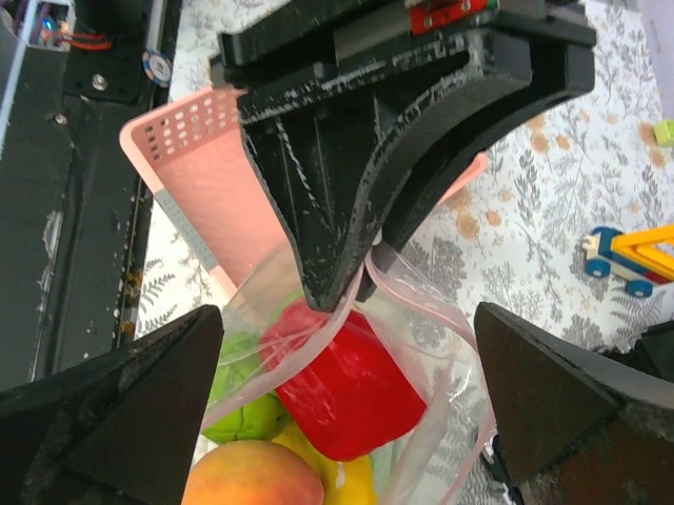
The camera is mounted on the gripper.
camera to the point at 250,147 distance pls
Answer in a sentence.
The range from the camera to the point at 250,147 is 168 mm.
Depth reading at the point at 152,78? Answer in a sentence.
Along the camera's viewing axis, the point at 152,78 is 493 mm out.
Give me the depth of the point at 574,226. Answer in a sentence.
Judging by eye, the point at 574,226 is 577 mm from the camera.
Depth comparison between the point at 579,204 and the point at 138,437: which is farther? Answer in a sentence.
Out of the point at 579,204 and the point at 138,437, the one further from the camera is the point at 579,204.
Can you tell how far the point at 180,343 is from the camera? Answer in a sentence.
In camera coordinates, the point at 180,343 has a depth of 115 mm.
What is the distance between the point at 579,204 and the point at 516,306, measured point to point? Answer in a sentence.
The distance separating the point at 579,204 and the point at 516,306 is roughly 181 mm.
